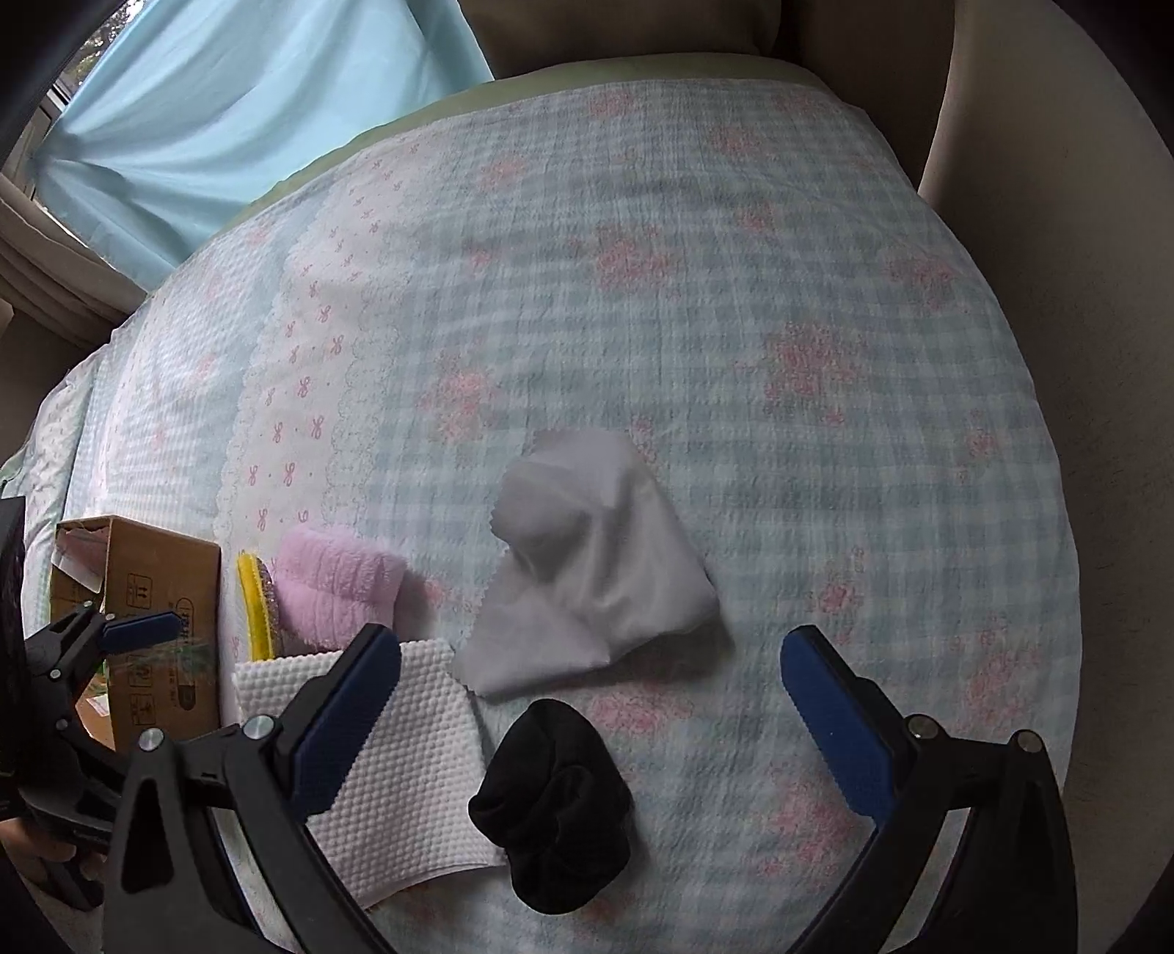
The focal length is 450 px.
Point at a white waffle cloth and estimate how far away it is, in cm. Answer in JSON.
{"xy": [404, 749], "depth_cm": 15.4}
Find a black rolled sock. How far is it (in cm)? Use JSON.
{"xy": [558, 800], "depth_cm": 13.0}
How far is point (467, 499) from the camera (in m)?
0.20
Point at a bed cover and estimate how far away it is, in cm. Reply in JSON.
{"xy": [734, 294], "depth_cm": 19.7}
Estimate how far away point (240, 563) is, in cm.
16.8
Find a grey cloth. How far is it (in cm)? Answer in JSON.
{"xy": [595, 573], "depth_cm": 16.0}
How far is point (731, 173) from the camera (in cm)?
21.9
